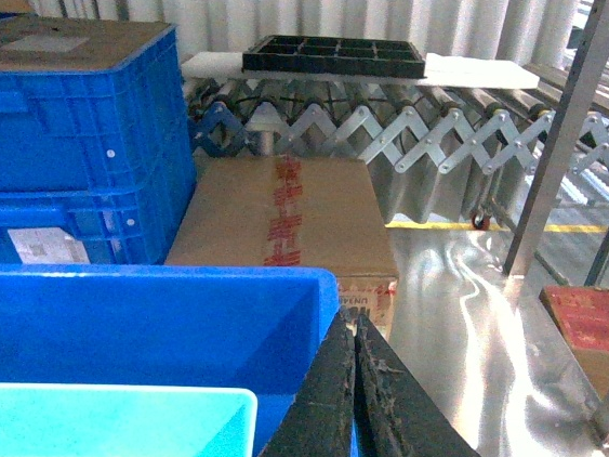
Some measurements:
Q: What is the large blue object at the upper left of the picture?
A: It looks like a blue plastic crate or tote.
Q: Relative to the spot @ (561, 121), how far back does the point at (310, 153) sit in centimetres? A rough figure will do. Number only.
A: 28
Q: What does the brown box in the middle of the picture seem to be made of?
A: It seems to be made of cardboard.
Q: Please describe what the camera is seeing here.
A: A cardboard box with reddish tape sits on a shiny metal surface, with a row of metal rollers behind it. Blue plastic containers are on the left, and dark gripper parts reach in from the bottom edge. A flat black item rests on a white surface at the top.
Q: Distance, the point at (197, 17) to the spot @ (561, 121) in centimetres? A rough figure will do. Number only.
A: 123
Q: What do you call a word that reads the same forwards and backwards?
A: A word that reads the same in both directions is called a palindrome.
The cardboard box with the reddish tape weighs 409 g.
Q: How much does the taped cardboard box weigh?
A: The taped cardboard box weighs 409 g.
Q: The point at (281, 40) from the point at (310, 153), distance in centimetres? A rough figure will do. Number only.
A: 47
